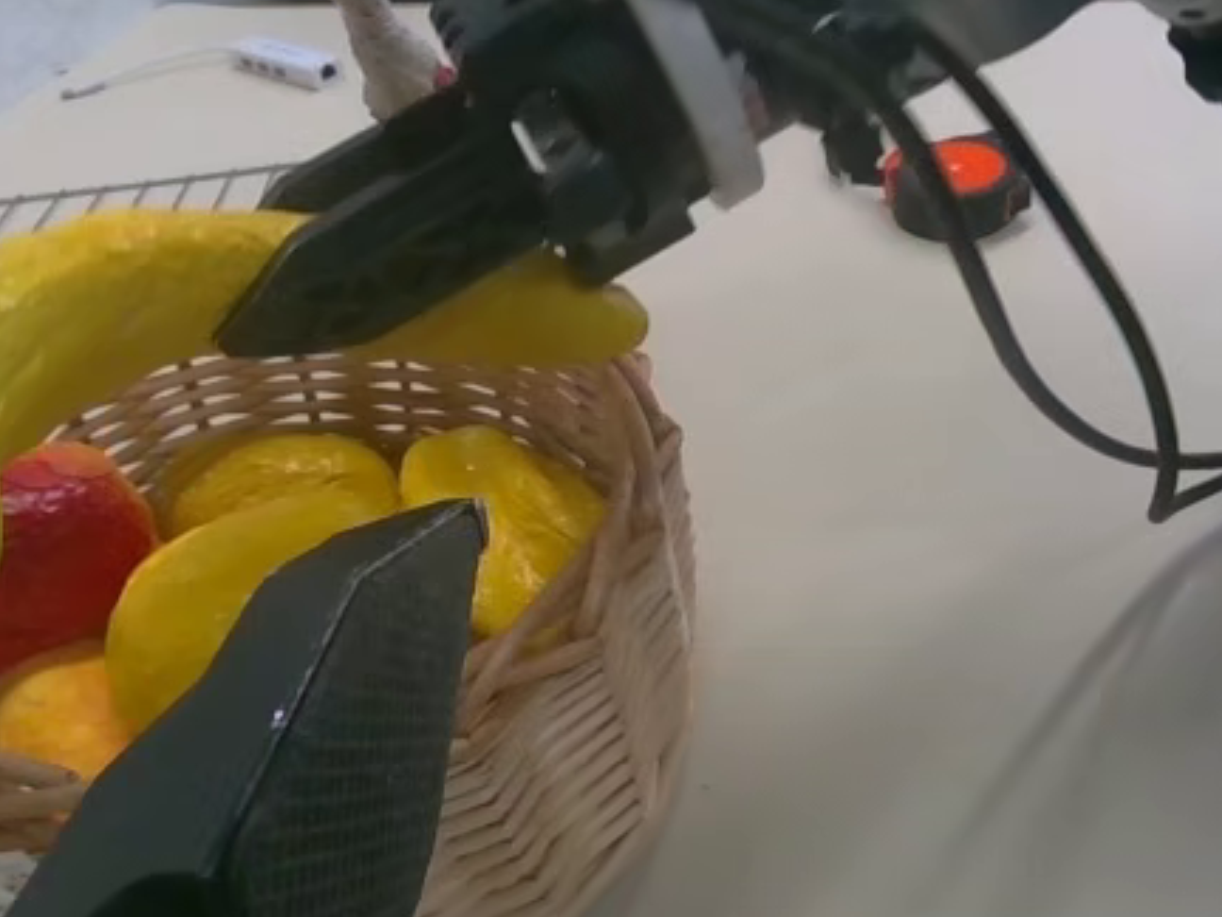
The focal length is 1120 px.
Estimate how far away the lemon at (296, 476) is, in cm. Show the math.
Real span ≈ 7.1 cm
Edge pixels: (159, 490), (393, 467)
Apparent span = √((393 - 159)² + (490 - 467)²) = 235 px
Depth = focal length · real span / apparent span = 1120 · 7.1 / 235 = 33.8 cm
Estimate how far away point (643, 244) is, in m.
0.22
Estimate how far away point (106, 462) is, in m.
0.30
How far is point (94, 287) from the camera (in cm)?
17.3
